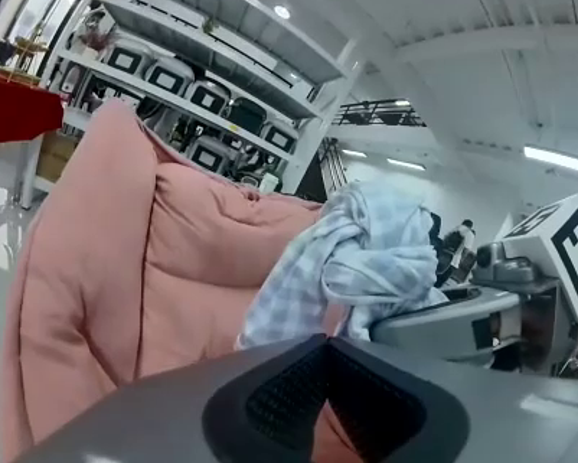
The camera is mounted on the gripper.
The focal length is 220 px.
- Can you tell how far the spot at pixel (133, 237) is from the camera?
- approximately 29.2 cm
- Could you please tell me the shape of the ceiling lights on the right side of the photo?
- Long, thin strips
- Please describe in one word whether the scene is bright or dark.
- Bright
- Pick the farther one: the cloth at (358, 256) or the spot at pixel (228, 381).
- the cloth at (358, 256)
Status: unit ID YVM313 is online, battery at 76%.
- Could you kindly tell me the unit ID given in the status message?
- YVM313
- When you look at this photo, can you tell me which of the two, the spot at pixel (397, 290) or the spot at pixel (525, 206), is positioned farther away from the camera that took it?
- the spot at pixel (525, 206)
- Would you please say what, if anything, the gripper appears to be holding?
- The gripper does not appear to be holding anything.
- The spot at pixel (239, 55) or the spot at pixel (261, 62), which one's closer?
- the spot at pixel (239, 55)
